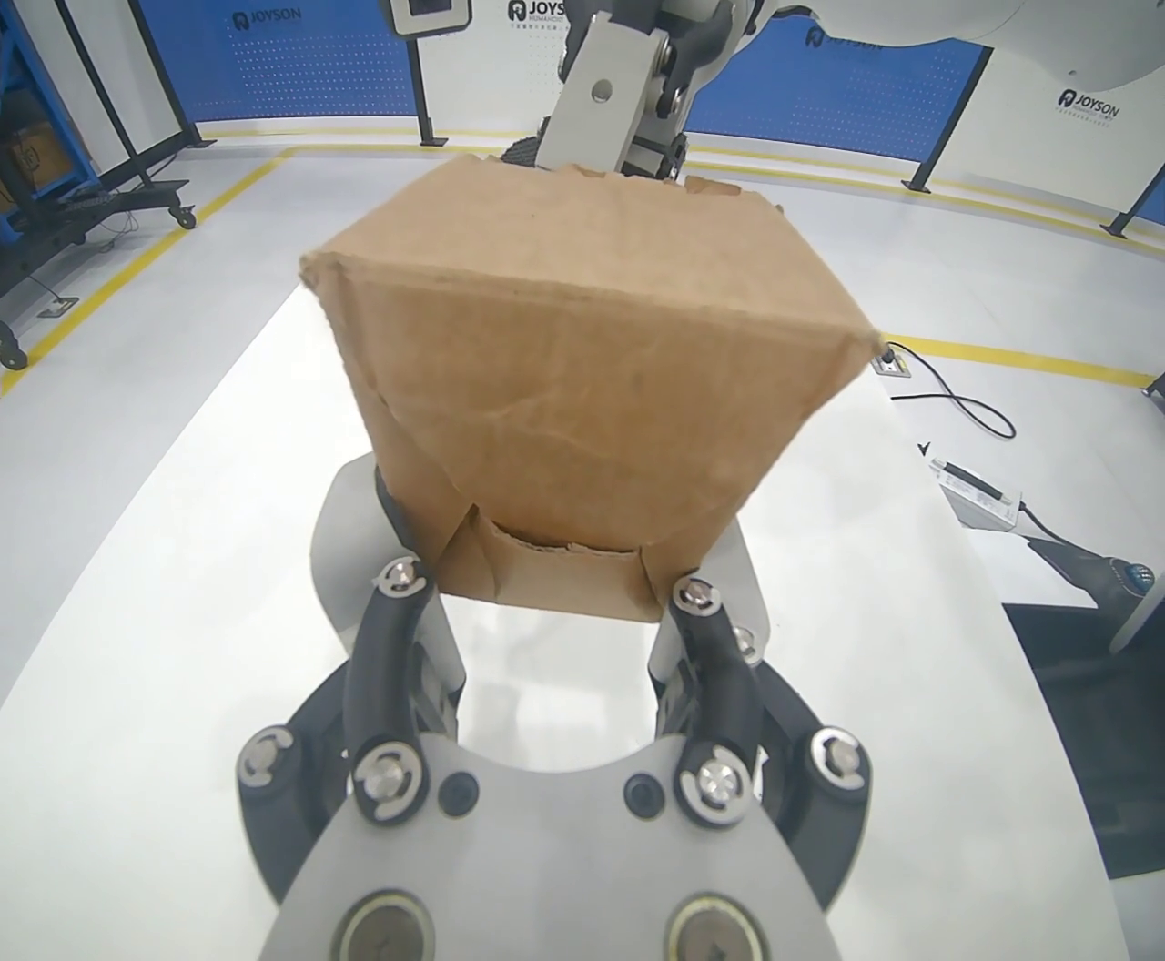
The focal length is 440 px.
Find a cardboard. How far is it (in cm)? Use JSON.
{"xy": [580, 365], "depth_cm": 6.1}
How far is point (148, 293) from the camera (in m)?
1.514
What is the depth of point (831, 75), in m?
2.112
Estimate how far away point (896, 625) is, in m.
0.263
